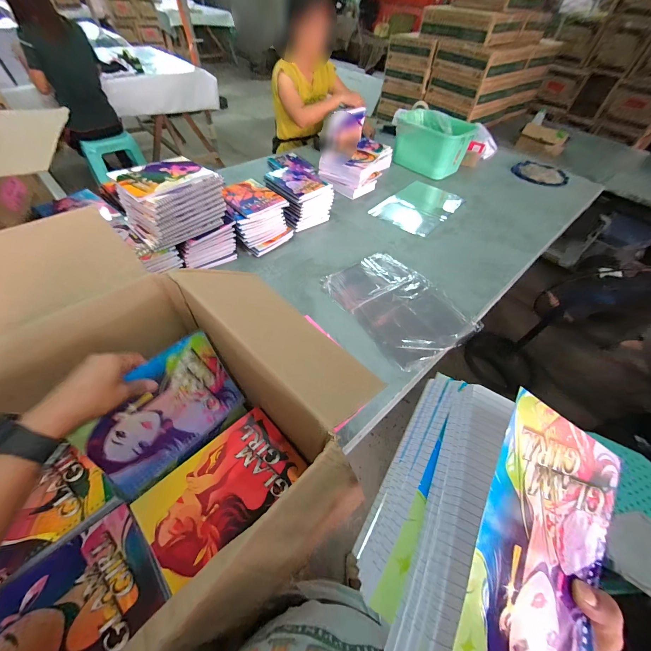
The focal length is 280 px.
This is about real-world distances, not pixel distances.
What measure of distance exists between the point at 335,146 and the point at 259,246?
75.3 centimetres

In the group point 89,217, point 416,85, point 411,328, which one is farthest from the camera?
point 416,85

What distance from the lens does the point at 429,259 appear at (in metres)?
0.94

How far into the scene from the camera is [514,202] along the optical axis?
1159 millimetres

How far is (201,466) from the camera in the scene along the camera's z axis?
39.7 cm

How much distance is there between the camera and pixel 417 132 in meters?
1.24

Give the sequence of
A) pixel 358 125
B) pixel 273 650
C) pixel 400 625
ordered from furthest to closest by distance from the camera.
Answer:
pixel 358 125 > pixel 273 650 > pixel 400 625

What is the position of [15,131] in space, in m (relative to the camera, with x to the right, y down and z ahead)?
(-0.728, -0.457, 0.654)

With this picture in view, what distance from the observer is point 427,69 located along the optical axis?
1905 millimetres

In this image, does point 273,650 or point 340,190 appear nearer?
point 273,650

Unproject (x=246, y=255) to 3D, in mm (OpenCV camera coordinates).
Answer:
(-248, -221, 880)

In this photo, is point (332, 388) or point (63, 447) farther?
point (332, 388)

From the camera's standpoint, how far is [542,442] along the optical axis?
0.702 feet

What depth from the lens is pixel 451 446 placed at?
0.776ft

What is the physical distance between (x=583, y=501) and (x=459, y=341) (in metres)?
0.54

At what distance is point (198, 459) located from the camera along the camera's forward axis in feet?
1.32

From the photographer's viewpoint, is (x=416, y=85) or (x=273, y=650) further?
(x=416, y=85)

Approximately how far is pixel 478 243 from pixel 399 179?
1.790 ft

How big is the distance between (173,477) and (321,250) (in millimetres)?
738

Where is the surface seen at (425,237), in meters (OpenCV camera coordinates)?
(0.362, -0.317, 1.002)

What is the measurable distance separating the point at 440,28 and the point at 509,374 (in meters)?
2.19

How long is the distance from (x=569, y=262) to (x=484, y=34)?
63.38 inches

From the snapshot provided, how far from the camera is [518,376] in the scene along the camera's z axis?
146.2cm
